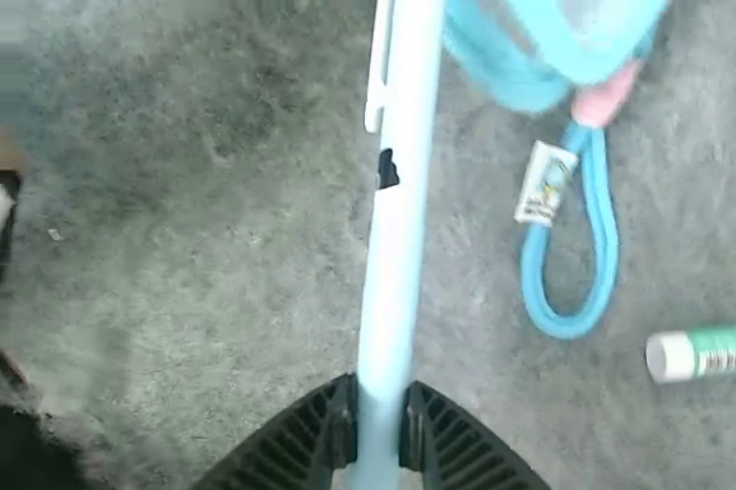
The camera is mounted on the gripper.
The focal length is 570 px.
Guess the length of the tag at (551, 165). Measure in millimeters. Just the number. 30
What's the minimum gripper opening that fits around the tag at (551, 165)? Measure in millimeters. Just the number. 16
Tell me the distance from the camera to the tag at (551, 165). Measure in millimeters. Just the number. 230
